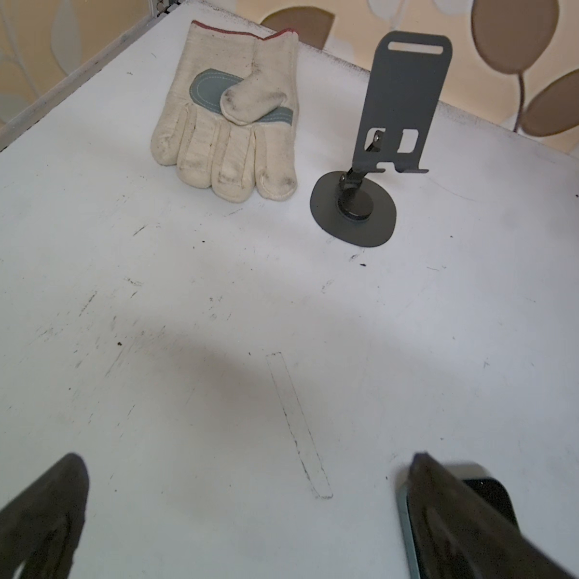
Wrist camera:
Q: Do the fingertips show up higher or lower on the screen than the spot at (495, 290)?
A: In the shot, the fingertips appear lower than the spot at (495, 290).
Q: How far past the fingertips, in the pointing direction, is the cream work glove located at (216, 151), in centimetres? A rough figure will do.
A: 25 cm more.
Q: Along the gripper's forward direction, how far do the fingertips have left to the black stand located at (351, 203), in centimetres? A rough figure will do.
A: Something like 24 cm.
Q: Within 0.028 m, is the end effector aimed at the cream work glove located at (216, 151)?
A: no
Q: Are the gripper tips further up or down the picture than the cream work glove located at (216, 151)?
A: The gripper tips are further down in the picture.
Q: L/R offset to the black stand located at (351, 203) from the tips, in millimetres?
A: Should be 96 mm to the right.
